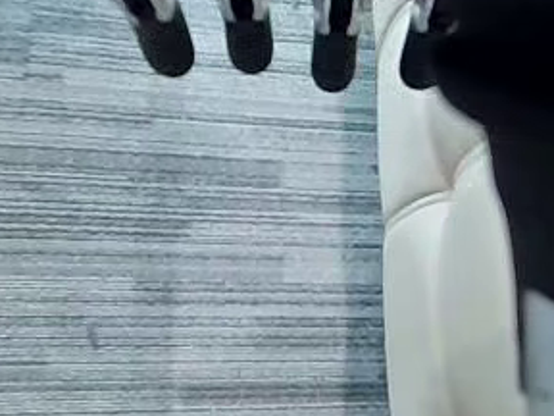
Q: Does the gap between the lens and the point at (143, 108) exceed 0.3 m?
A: Yes
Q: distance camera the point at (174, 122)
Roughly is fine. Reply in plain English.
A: Looking through the camera, the point at (174, 122) is about 0.64 m away.
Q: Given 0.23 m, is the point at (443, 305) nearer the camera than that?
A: No
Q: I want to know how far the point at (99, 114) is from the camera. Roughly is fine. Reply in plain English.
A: From where the picture was taken, the point at (99, 114) is about 0.64 m away.
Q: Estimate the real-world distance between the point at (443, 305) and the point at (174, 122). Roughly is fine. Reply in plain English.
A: distance from the point at (443, 305) to the point at (174, 122) is roughly 0.39 m
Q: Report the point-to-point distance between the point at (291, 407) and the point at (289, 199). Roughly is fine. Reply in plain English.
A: Straight-line distance, the point at (291, 407) to the point at (289, 199): 0.21 m.
